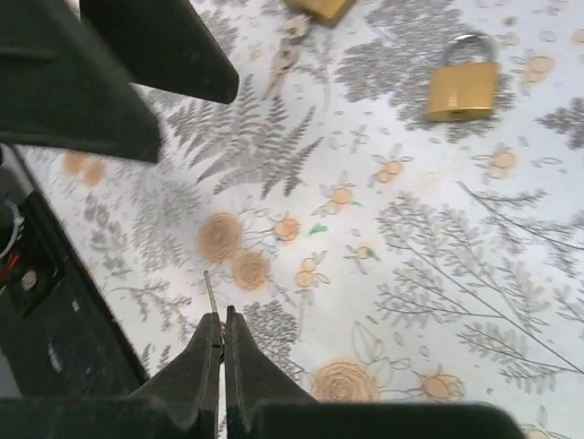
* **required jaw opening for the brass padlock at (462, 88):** 3.5 cm.
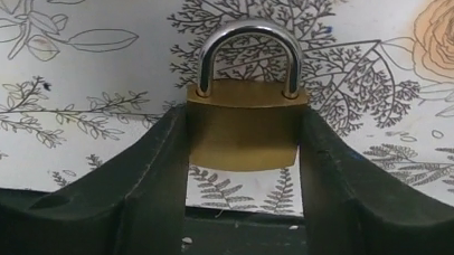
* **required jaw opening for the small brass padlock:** 3.7 cm.
